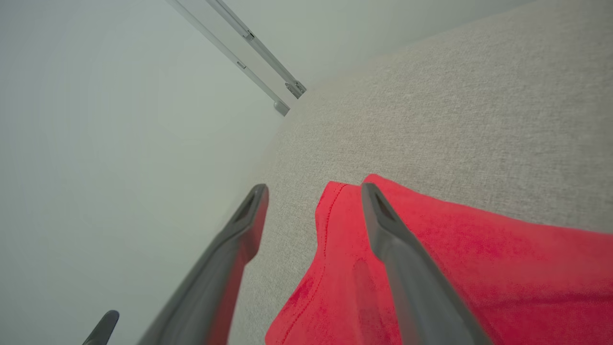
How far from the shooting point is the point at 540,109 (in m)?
0.181

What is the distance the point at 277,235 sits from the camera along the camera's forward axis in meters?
0.320

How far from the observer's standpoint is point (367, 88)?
394mm

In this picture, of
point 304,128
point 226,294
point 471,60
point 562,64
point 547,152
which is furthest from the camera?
point 304,128

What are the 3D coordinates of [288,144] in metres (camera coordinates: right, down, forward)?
(-0.034, -0.051, 0.476)

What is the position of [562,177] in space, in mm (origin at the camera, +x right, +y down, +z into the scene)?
(167, 5, 146)

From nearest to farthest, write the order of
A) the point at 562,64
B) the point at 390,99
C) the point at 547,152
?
the point at 547,152
the point at 562,64
the point at 390,99

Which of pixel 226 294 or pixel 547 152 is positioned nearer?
pixel 226 294

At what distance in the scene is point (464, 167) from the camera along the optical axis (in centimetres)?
19.5

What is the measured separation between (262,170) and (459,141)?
0.358m

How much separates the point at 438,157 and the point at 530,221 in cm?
8.8

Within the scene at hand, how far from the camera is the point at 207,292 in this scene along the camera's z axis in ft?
0.206

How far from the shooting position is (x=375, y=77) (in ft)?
1.321

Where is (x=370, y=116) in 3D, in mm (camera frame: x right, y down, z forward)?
(92, -75, 333)

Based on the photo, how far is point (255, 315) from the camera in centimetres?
27.3

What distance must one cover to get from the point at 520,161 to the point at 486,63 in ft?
0.464

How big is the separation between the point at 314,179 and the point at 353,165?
0.064 meters

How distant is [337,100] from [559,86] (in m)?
0.302

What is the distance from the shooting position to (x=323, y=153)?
35.7 cm

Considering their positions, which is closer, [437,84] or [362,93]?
[437,84]

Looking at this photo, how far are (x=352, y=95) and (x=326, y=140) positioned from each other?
10.2 centimetres

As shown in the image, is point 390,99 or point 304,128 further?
point 304,128

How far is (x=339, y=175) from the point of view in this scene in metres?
0.300
